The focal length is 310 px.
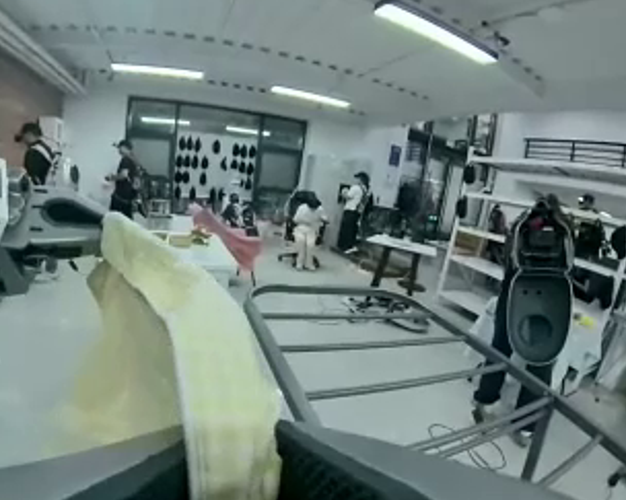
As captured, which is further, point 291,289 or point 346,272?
point 346,272

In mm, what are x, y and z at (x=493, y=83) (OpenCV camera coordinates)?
(2228, -2008, 3418)

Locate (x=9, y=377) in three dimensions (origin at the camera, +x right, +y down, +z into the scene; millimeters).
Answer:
(-1635, 692, 1117)

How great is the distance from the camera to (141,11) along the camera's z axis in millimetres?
2501

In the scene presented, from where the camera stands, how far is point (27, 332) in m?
1.548

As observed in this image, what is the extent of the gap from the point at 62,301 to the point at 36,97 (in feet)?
10.322

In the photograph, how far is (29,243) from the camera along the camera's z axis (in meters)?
0.222

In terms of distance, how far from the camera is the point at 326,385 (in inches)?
72.78

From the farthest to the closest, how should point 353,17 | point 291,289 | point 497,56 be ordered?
point 353,17 → point 497,56 → point 291,289

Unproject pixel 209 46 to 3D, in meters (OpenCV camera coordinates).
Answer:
(-1.207, -2.601, 3.412)

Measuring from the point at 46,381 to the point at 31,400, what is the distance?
168 millimetres

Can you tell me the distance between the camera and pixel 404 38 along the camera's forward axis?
2.889 m

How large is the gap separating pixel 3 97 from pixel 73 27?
118.0 cm

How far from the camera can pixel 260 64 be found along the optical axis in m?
4.027

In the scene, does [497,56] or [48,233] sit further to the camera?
[497,56]

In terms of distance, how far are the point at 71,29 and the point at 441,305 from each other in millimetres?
5745

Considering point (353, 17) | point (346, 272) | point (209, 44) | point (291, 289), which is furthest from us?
point (346, 272)

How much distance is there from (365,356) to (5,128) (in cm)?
443.1

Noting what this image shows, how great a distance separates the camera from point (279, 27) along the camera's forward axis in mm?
2963

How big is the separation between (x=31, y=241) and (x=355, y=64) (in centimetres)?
432.5

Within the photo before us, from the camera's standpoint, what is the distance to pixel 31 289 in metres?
2.146

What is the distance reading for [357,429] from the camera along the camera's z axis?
4.934 ft

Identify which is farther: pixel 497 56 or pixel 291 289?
pixel 497 56
